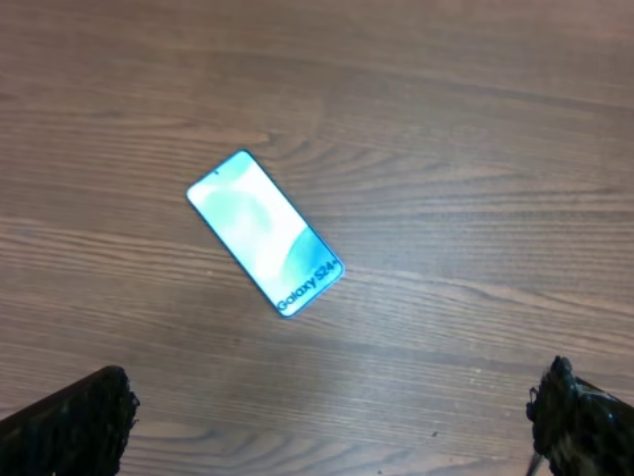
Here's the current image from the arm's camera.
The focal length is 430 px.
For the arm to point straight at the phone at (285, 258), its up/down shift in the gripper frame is 0.123 m down.
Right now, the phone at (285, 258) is 0.315 m from the gripper tips.
